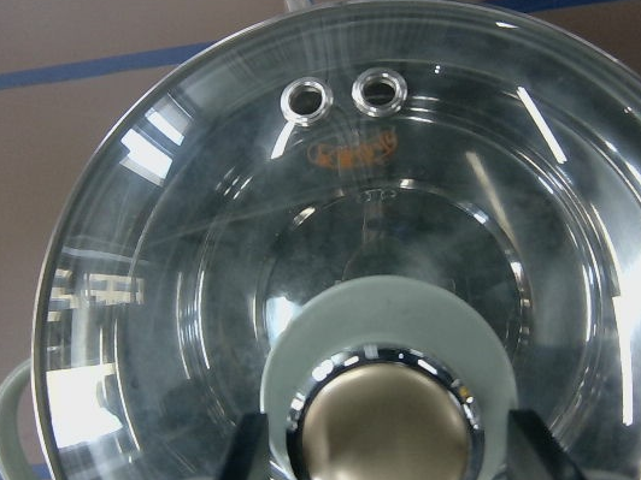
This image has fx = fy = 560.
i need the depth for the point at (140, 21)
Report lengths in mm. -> Around 322 millimetres
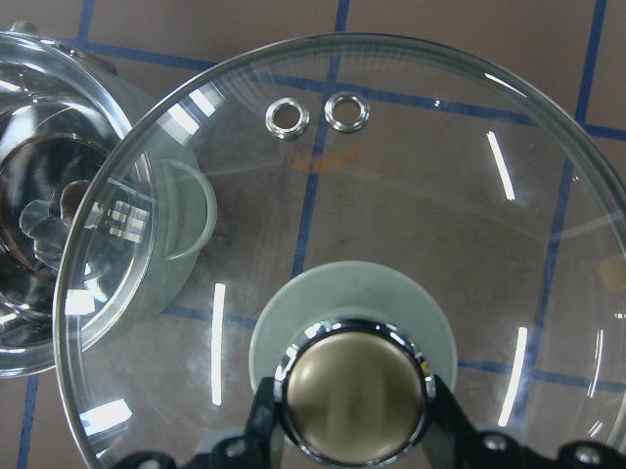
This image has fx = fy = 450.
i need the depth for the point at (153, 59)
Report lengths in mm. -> Around 432 millimetres
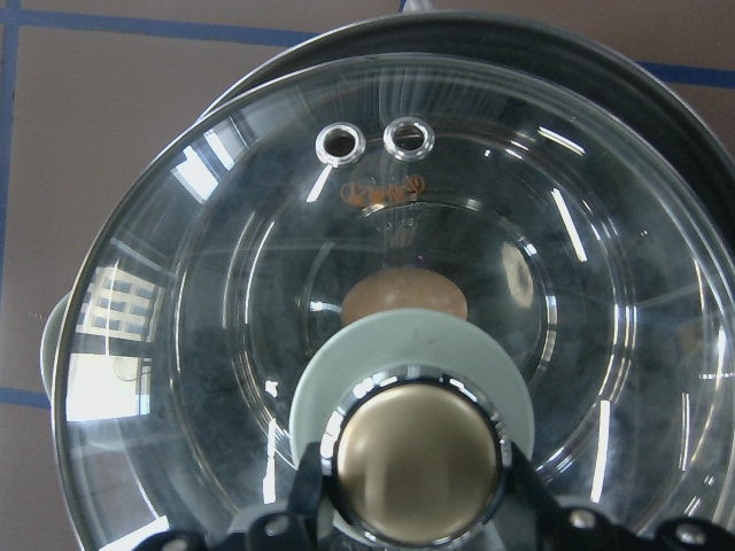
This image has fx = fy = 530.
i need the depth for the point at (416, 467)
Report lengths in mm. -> Around 123 millimetres
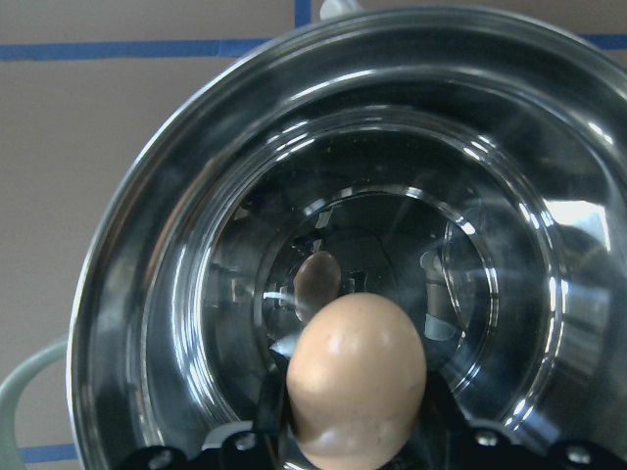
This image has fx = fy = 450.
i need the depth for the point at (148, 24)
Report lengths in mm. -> Around 262 millimetres
